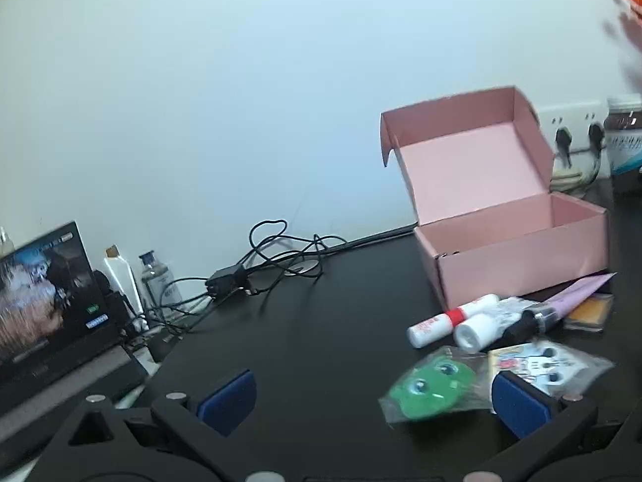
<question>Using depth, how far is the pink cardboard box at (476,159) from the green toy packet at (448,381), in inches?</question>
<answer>I get 12.2 inches.</answer>
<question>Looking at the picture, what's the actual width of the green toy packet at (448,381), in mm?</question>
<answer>Roughly 63 millimetres.</answer>
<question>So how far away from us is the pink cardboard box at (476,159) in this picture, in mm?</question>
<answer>Its depth is about 426 millimetres.</answer>
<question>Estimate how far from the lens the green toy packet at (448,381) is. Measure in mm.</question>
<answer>Estimated at 214 millimetres.</answer>
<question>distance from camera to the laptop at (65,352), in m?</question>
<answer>0.479 metres.</answer>
